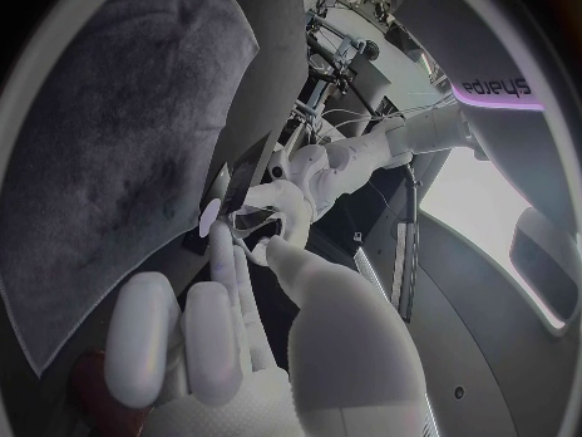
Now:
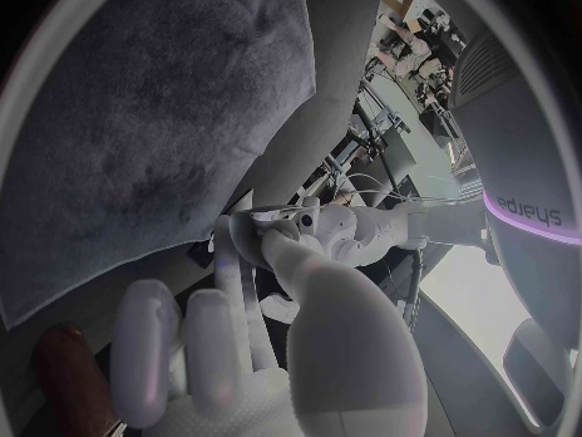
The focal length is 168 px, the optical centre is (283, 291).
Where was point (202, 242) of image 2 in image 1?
[192, 230]
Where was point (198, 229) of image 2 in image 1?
[185, 218]
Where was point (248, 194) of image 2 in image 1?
[223, 168]
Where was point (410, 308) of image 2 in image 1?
[411, 227]
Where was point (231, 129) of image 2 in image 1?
[188, 117]
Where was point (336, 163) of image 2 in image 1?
[309, 108]
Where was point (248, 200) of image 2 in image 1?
[225, 174]
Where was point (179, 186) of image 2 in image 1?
[156, 186]
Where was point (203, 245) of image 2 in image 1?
[194, 232]
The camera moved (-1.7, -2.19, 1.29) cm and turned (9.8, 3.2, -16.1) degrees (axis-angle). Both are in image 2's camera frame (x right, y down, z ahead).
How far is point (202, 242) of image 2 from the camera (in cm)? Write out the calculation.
In image 1: (192, 230)
Lens distortion: too large to triangulate
Estimated depth ≈ 31.0 cm
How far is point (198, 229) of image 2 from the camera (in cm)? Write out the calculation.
In image 1: (185, 218)
Lens distortion: too large to triangulate
Estimated depth ≈ 26.1 cm
